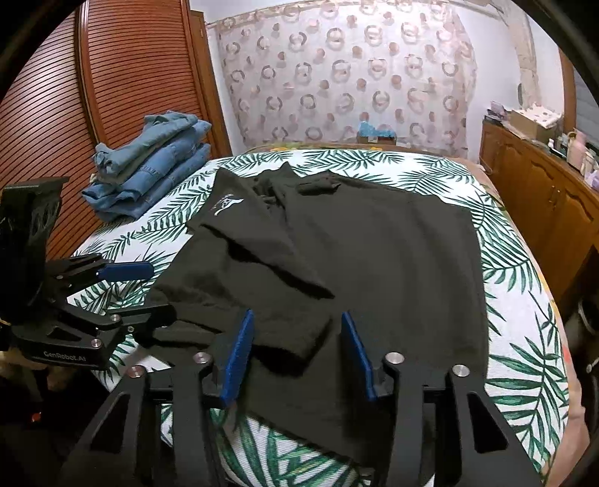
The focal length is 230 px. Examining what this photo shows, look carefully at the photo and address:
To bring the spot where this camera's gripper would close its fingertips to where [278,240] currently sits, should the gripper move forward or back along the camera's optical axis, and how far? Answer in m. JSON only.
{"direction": "forward", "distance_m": 0.054}

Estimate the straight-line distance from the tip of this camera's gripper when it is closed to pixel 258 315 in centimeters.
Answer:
2.9

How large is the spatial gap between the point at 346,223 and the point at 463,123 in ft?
6.731

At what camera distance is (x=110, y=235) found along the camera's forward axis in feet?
0.994

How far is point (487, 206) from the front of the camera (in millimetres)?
216

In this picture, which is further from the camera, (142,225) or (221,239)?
(142,225)

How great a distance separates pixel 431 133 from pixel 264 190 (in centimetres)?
194.4

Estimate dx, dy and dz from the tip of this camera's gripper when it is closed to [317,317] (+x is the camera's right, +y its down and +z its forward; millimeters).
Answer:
(11, 0, 6)

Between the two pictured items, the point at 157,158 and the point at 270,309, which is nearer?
the point at 270,309

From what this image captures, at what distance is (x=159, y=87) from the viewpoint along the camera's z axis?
750mm

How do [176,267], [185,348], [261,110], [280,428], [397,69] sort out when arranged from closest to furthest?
1. [280,428]
2. [185,348]
3. [176,267]
4. [397,69]
5. [261,110]

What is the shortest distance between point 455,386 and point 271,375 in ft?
0.298

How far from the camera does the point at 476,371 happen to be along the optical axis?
0.091 meters

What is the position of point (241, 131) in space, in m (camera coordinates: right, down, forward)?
(-0.559, -1.261, 2.064)

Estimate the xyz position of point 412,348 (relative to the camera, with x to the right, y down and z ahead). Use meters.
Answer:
(0.066, 0.052, 0.112)

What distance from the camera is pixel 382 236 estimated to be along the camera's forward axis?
0.191 m

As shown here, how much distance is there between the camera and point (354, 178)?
0.282 m

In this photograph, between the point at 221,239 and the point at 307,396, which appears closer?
the point at 307,396

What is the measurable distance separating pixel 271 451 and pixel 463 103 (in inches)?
87.89

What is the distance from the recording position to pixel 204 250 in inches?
7.43

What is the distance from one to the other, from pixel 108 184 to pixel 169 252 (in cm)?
24.7

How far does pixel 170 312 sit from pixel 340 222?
164 millimetres

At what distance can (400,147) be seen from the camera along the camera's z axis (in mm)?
1214

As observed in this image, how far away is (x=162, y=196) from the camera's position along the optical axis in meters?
0.365

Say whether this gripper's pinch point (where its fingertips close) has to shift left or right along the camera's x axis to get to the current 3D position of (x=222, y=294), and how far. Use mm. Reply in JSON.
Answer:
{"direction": "left", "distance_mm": 55}

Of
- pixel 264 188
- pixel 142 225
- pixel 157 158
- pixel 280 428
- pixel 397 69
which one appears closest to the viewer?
pixel 280 428

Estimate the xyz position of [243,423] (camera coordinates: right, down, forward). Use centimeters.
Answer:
(-2.9, 9.0, 9.9)
